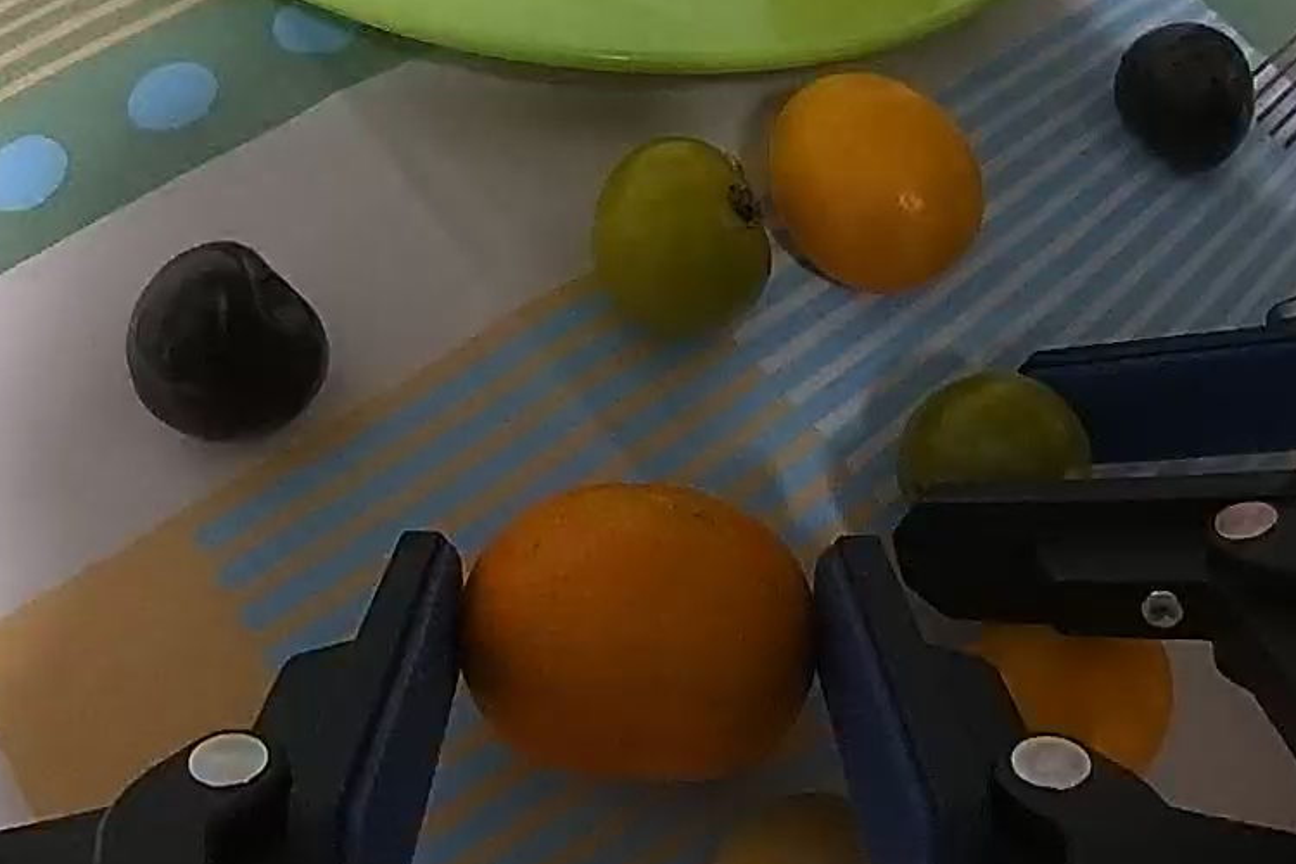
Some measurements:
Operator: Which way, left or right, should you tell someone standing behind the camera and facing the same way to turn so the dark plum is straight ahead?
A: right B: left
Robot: B
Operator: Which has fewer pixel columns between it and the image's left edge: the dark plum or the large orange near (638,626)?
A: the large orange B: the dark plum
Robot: B
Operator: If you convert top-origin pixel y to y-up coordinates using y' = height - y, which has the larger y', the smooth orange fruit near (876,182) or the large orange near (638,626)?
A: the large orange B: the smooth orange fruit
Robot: B
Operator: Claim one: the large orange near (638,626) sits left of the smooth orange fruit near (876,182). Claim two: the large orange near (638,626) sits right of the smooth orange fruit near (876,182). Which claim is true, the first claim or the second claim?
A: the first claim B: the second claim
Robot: A
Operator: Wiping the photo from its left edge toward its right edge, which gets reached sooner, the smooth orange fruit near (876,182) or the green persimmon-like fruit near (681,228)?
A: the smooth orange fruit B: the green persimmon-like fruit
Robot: B
